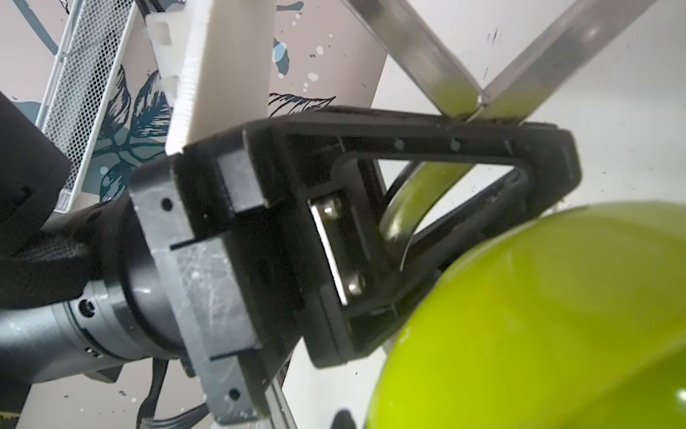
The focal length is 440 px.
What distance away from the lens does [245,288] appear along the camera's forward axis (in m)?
0.107

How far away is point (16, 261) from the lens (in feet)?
0.459

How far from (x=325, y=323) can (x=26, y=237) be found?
0.096 meters

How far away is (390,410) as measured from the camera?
0.079 metres

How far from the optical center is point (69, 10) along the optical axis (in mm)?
549

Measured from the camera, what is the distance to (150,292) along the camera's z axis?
0.465 ft

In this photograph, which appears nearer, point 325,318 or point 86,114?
point 325,318

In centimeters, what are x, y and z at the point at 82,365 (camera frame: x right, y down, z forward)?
(-8.8, 4.8, 16.4)

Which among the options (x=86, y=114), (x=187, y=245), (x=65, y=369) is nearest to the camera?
(x=187, y=245)

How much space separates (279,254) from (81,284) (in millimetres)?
72

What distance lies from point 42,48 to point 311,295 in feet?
1.937

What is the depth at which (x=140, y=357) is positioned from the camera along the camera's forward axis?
0.516 feet

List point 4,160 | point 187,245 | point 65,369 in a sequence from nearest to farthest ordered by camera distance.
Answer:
point 187,245 → point 4,160 → point 65,369

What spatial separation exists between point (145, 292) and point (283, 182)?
59mm

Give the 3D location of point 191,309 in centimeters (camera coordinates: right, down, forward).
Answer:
(-3.5, 2.1, 11.1)

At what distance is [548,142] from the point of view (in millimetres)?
116

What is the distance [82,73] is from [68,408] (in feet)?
1.406

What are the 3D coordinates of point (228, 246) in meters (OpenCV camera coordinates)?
(-0.026, 0.006, 0.106)

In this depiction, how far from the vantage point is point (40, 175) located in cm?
15.0

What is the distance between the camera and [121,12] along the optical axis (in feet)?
1.733

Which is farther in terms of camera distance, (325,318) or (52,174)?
(52,174)

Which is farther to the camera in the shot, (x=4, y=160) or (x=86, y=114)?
(x=86, y=114)
